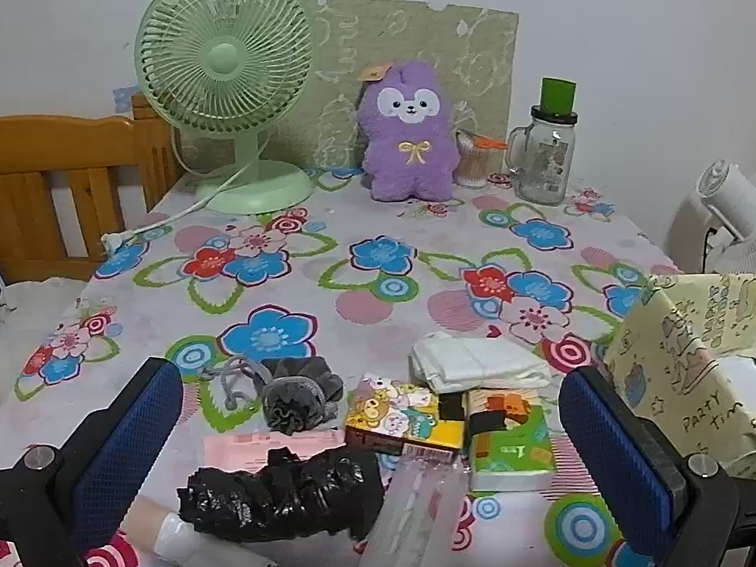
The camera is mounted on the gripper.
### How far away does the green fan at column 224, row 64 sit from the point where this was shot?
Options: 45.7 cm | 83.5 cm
45.7 cm

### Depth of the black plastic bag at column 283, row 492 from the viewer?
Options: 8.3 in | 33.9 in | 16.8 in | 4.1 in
8.3 in

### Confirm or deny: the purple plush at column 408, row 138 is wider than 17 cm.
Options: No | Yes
No

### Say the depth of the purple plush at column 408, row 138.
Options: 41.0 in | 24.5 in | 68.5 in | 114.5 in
24.5 in

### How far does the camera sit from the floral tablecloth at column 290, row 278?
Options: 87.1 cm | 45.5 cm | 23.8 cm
45.5 cm

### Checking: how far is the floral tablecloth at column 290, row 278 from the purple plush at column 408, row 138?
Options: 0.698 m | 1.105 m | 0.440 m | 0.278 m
0.278 m

